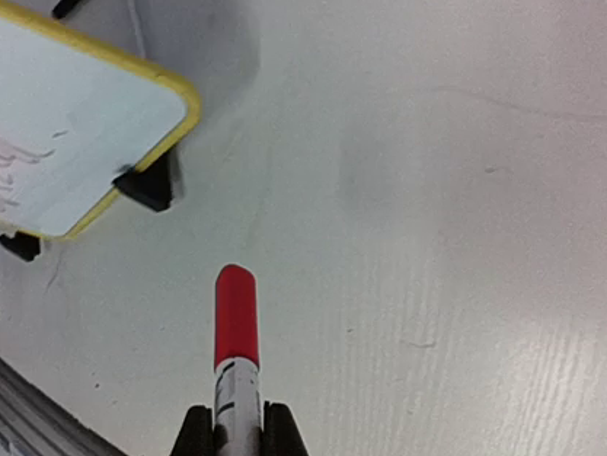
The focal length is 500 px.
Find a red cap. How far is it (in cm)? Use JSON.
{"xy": [237, 315], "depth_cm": 12.8}
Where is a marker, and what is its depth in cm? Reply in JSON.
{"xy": [237, 434], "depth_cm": 8.7}
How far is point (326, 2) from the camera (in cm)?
21.2
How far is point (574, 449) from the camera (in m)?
0.144
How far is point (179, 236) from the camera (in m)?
0.274
